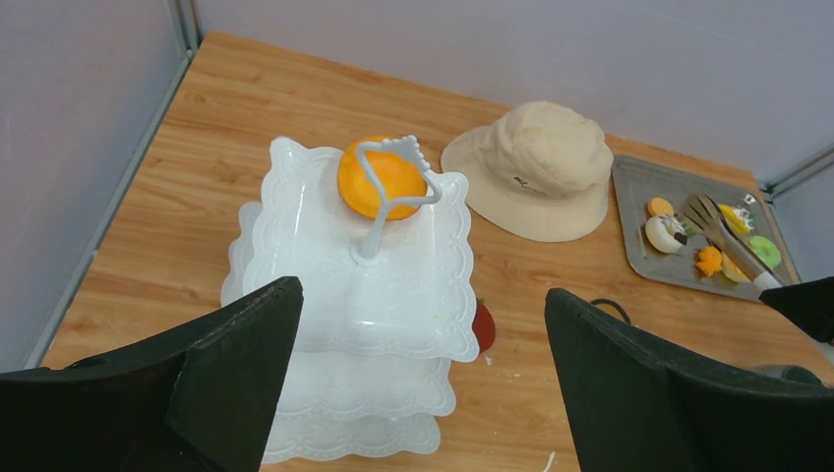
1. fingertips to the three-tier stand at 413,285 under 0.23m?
yep
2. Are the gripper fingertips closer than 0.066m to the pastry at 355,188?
nope
